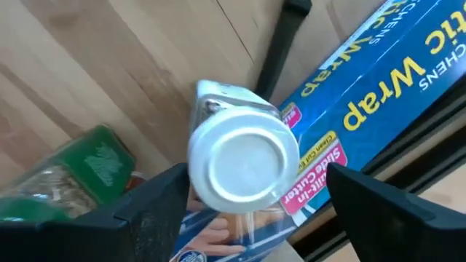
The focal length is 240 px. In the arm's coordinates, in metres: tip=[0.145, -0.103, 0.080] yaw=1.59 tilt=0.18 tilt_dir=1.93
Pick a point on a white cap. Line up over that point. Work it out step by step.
White cap: at (243, 151)
Spot straight below the gripper: (260, 172)
Error right in the picture ≈ -0.011 m
Error up in the picture ≈ 0.015 m
Picture right, in the arm's axes = (cos(yaw), sin(yaw)) = (cos(1.59), sin(1.59)) = (-0.019, 1.000)
Picture up, in the arm's axes = (-sin(yaw), cos(yaw)) = (-1.000, -0.019)
Move = error right · picture right + error up · picture up = -0.011 · (-0.019, 1.000) + 0.015 · (-1.000, -0.019) = (-0.015, -0.011) m
New position = tip + move = (0.145, -0.103) + (-0.015, -0.011) = (0.130, -0.114) m
Distance to move = √((-0.015)² + (-0.011)²) = 0.019 m
Lined up to begin with (within 0.02 m)? 0.019 < 0.02, so yes
